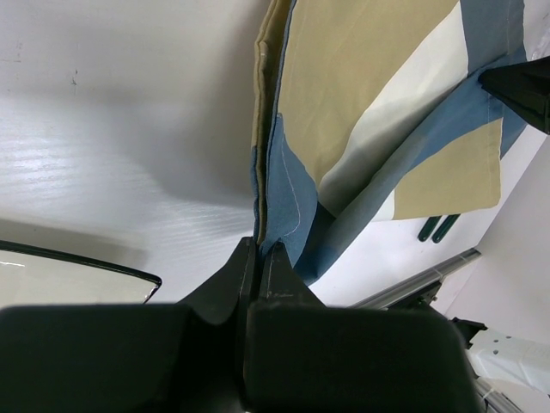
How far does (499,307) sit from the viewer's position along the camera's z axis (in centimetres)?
79.4

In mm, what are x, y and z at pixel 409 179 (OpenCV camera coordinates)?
(145, -33, 363)

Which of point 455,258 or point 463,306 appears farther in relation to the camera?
point 463,306

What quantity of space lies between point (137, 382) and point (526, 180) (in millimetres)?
874

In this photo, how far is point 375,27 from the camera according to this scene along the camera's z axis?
228mm

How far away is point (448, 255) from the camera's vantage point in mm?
650

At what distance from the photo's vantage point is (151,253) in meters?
0.22

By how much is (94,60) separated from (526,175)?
0.83 m

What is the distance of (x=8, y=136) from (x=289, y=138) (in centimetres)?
15.4

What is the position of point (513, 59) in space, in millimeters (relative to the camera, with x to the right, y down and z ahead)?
(260, -163, 364)

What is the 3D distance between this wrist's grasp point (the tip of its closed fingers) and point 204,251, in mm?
115

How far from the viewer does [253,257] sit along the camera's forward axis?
0.12m

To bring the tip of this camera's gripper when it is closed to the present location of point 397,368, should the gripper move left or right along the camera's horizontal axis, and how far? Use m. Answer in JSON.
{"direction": "right", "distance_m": 0.017}

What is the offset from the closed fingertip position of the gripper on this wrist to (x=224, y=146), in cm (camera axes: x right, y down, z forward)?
(-2.6, -5.6, 6.2)

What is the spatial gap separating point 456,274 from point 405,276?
0.27 m

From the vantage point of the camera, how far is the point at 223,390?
6.8cm

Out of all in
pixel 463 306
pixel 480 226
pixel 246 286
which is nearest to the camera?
pixel 246 286

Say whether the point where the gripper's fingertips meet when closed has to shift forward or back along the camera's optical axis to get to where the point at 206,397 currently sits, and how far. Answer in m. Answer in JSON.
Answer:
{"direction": "back", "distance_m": 0.089}

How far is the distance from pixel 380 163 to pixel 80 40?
26.3 cm

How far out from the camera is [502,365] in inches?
19.04

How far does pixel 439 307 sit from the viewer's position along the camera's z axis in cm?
82.6

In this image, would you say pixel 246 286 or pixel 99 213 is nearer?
pixel 246 286

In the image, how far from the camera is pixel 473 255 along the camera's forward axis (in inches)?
29.62

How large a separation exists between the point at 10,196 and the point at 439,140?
0.36 meters

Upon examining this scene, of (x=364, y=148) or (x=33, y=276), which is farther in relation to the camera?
(x=364, y=148)

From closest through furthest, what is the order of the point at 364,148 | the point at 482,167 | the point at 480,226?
the point at 364,148
the point at 482,167
the point at 480,226

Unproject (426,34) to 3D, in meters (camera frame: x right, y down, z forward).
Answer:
(0.120, -0.139, 0.266)
